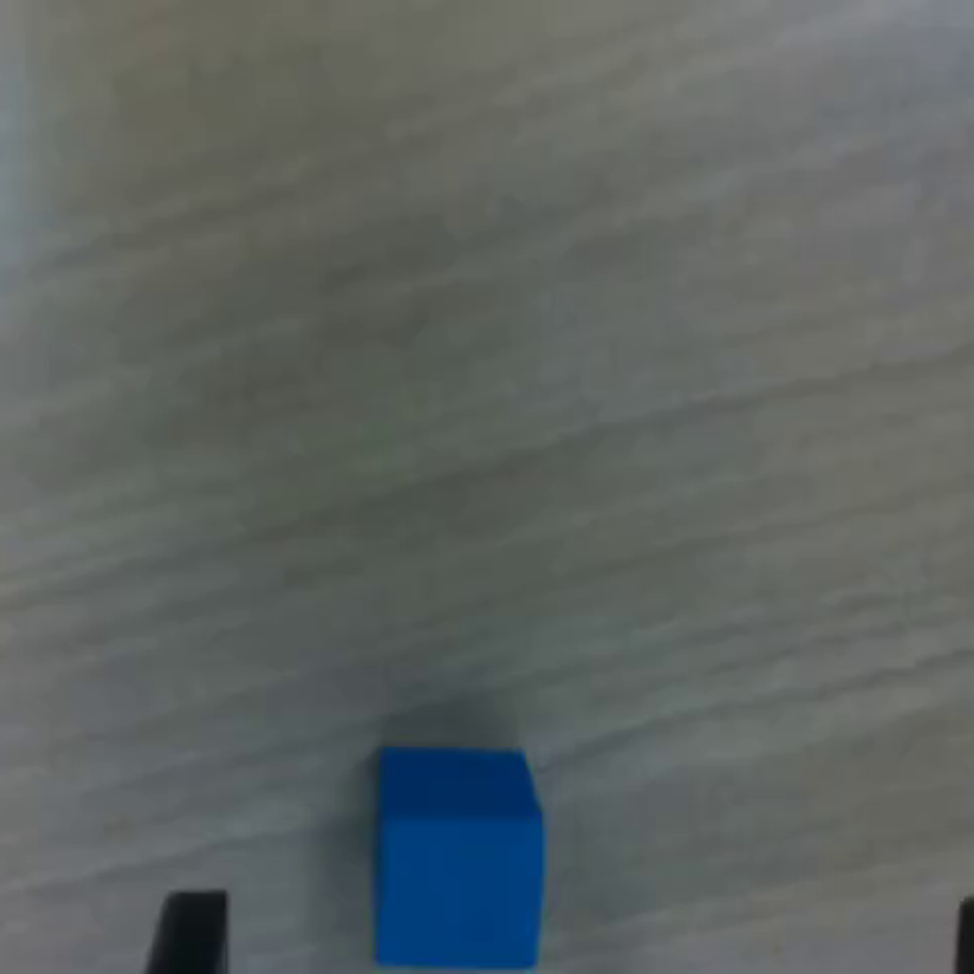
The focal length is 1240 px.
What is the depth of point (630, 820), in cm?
21.6
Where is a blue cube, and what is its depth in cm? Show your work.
Position in the image: (459, 830)
Edge pixels: (378, 855), (545, 861)
Size in pixels = √((545 - 378)² + (861 - 855)²) = 167 px
Actual size ≈ 2.5 cm
Distance from the camera = focal length × actual size / size in pixels = 1240 × 2.5 / 167 = 18.6 cm
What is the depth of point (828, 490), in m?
0.20
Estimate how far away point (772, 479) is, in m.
0.20
